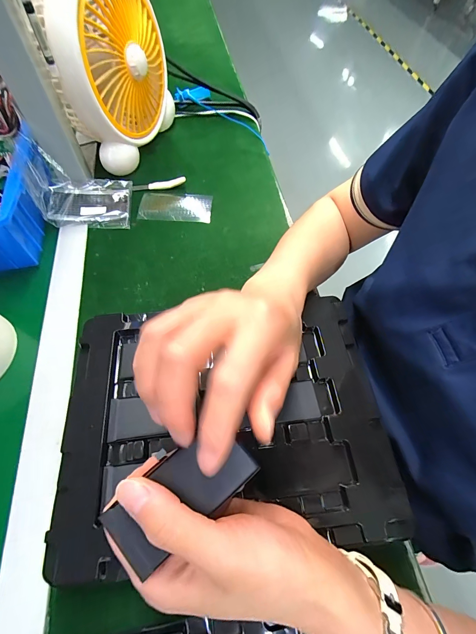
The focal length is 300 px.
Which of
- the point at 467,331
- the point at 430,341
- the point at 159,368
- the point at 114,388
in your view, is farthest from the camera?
the point at 114,388

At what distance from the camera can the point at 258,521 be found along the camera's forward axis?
0.526 ft

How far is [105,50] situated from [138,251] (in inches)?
9.98

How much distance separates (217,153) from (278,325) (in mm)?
451

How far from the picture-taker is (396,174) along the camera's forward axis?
28.1 centimetres

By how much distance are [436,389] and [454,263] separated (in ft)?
0.30

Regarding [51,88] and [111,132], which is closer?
[51,88]

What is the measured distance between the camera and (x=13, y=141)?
1.208 ft

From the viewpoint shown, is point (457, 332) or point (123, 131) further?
point (123, 131)

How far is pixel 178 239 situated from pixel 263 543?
1.212 ft

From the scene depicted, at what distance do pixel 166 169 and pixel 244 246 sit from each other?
0.20 m

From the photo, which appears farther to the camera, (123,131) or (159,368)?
(123,131)

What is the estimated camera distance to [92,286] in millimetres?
382

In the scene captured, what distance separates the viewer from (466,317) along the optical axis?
197mm

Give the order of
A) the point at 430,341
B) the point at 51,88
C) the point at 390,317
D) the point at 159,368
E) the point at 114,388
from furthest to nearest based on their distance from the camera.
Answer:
the point at 51,88
the point at 114,388
the point at 390,317
the point at 430,341
the point at 159,368

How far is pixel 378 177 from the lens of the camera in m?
0.30

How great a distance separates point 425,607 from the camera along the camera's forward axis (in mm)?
189

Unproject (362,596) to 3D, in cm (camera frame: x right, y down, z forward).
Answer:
(6.6, 14.8, 15.9)

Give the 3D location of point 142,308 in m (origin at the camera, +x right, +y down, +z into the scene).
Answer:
(-0.117, -0.010, 0.370)

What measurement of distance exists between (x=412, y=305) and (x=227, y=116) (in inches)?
20.94

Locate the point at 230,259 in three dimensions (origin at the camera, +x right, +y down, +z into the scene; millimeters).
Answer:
(-10, -76, 401)

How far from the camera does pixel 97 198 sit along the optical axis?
17.87 inches

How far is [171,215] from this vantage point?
44.9 centimetres
